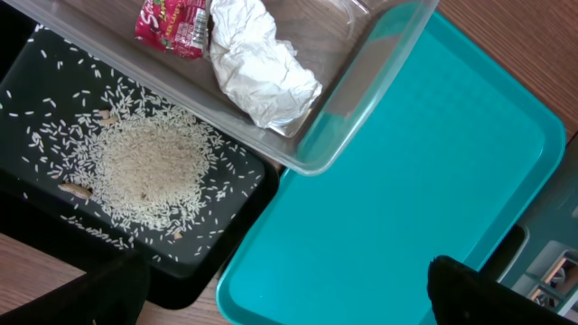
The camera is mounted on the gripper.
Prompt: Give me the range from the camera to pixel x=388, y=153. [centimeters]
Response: 34.4cm.

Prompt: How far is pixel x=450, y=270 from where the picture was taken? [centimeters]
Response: 8.4cm.

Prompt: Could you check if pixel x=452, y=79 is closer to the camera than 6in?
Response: No.

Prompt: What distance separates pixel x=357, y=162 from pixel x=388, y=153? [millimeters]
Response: 40mm.

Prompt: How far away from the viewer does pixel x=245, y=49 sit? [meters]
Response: 0.245m.

